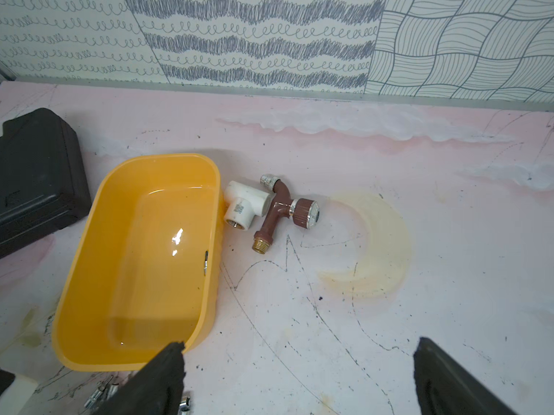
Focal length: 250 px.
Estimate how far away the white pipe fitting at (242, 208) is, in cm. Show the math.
Actual size ≈ 5.8 cm
Edge pixels: (236, 228), (250, 187)
Size in pixels = sqrt((250 - 236)^2 + (228 - 187)^2) = 43 px
Depth = focal length * actual size / size in pixels = 250 * 5.8 / 43 = 33.7 cm
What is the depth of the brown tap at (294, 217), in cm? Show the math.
Actual size ≈ 7.2 cm
Edge pixels: (267, 214), (317, 220)
Size in pixels = sqrt((317 - 267)^2 + (220 - 214)^2) = 50 px
Depth = focal length * actual size / size in pixels = 250 * 7.2 / 50 = 36.0 cm
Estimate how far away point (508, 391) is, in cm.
27.1
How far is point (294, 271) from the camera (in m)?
0.336
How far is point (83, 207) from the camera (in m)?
0.368
